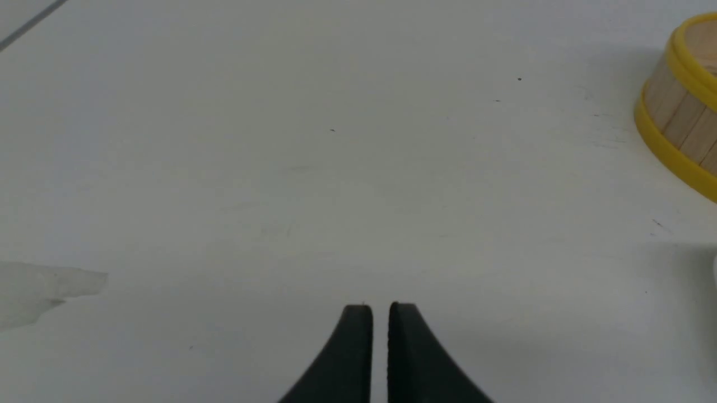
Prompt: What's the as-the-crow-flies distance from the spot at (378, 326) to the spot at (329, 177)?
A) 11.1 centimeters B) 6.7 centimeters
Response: A) 11.1 centimeters

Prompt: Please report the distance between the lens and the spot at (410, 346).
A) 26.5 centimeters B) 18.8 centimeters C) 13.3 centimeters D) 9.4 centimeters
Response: D) 9.4 centimeters

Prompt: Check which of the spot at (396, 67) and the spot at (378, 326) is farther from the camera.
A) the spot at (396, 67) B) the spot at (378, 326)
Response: A) the spot at (396, 67)

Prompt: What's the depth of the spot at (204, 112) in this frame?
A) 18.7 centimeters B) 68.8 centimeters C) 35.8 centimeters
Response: C) 35.8 centimeters

